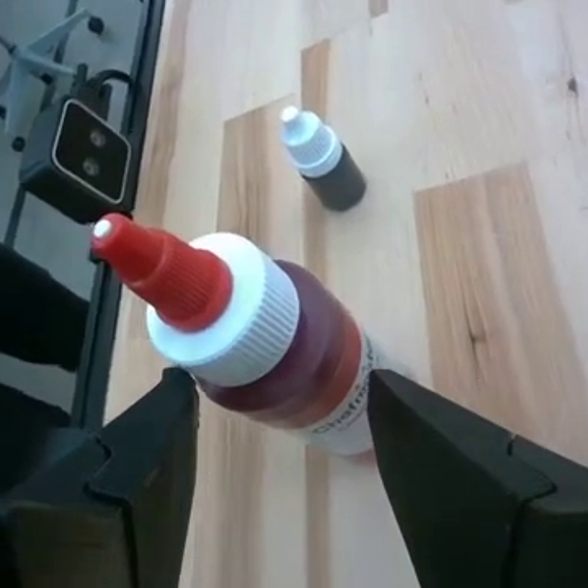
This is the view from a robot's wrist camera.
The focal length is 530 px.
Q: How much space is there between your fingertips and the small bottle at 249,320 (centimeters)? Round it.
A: About 3 cm
